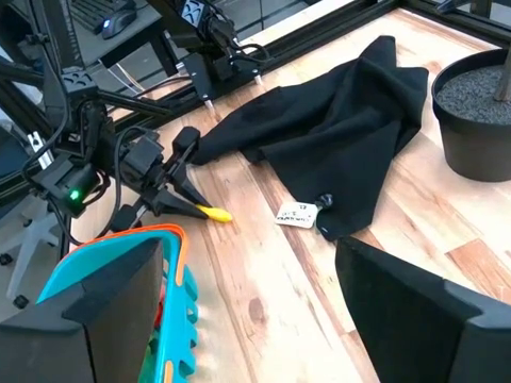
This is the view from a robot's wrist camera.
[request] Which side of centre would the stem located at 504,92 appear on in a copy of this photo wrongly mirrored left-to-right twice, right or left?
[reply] right
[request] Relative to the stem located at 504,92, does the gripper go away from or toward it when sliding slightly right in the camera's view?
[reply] toward
